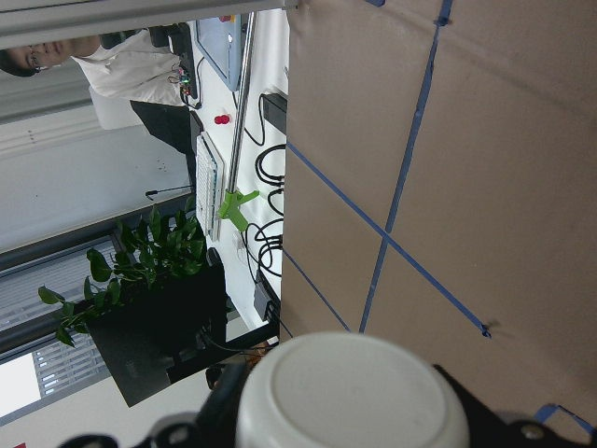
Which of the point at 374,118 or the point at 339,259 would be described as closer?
the point at 374,118

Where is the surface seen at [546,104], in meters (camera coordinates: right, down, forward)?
(0.178, -0.087, 0.314)

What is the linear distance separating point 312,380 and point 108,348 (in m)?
0.998

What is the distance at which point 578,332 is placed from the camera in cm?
35.4

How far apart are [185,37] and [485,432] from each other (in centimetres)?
117.1

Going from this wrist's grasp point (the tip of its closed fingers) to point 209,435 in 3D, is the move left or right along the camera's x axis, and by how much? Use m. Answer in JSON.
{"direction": "left", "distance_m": 0.035}

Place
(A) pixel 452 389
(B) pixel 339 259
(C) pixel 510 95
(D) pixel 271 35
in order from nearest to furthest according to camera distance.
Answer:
(A) pixel 452 389, (C) pixel 510 95, (B) pixel 339 259, (D) pixel 271 35

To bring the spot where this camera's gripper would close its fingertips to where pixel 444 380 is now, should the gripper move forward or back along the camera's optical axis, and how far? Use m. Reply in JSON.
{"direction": "back", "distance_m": 0.038}

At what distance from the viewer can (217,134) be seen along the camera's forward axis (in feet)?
3.843

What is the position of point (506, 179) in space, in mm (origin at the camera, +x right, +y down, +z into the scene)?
(173, -37, 363)

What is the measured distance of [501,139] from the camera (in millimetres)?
355

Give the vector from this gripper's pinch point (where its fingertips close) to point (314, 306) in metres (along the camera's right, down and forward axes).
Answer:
(0.015, 0.096, 0.645)

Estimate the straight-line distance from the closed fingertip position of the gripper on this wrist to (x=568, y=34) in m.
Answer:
0.277

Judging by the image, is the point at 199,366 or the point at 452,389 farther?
the point at 199,366

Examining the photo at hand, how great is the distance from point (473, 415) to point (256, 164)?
0.709m

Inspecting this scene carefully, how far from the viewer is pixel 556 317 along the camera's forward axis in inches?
14.46

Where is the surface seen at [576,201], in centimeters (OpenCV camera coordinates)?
(20.3, -1.7, 31.9)

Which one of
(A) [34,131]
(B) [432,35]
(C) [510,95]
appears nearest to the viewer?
(C) [510,95]

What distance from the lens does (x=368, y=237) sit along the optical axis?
0.571m

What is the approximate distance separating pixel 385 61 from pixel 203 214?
1116 millimetres

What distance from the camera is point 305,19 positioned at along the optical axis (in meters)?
0.524

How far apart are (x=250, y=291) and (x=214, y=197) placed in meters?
0.328

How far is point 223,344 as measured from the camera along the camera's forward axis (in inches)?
46.83

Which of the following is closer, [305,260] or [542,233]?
[542,233]

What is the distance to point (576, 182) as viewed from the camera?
0.314 metres

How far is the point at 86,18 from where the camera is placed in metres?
0.402

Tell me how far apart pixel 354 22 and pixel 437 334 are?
0.365m
